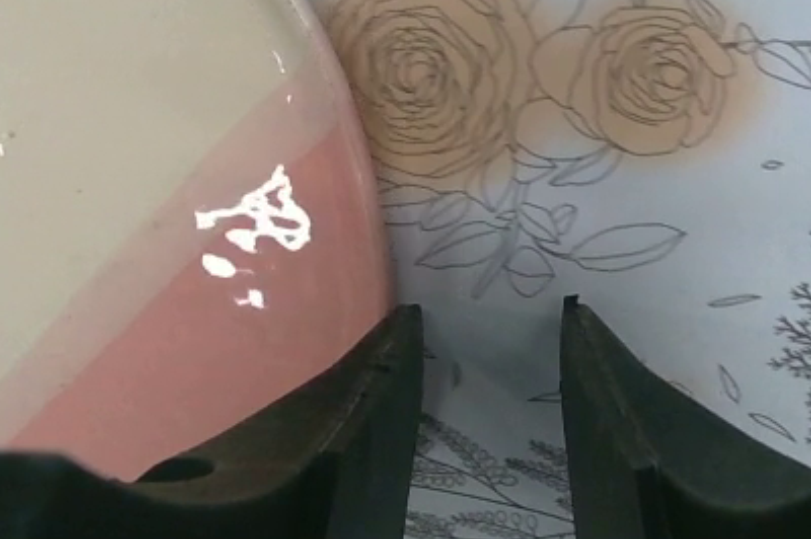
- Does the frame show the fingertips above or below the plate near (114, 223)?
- below
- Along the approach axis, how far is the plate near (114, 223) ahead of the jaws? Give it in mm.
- 17 millimetres
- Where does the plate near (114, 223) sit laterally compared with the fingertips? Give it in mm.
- 73 millimetres left
